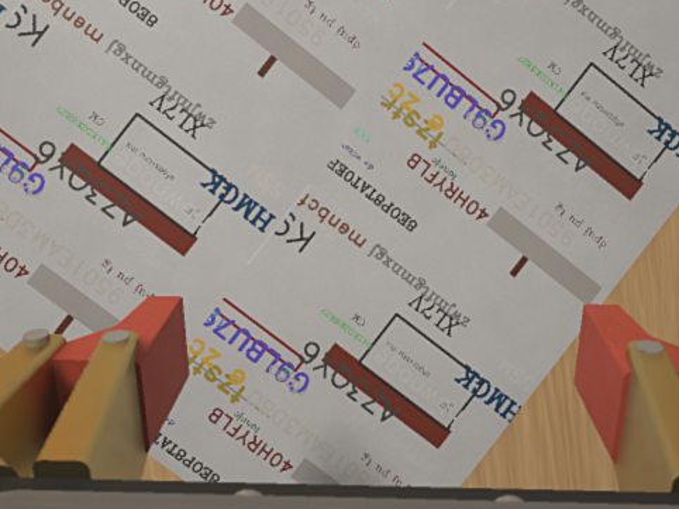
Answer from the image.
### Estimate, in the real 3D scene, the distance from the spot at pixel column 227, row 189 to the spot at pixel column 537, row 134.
Close to 10.2 cm.

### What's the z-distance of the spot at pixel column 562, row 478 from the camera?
Somewhere near 23.2 cm.

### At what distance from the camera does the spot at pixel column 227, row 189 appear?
Its depth is about 22.2 cm.

